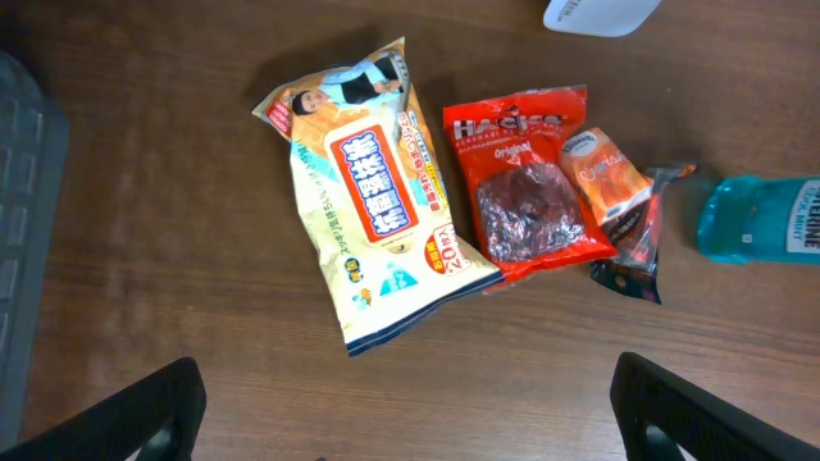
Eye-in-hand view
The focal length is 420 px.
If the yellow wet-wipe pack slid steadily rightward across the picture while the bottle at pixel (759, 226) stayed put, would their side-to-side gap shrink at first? yes
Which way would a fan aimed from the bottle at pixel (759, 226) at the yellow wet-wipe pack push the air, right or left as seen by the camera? left
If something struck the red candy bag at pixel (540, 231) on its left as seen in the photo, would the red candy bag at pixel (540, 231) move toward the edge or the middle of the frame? the edge
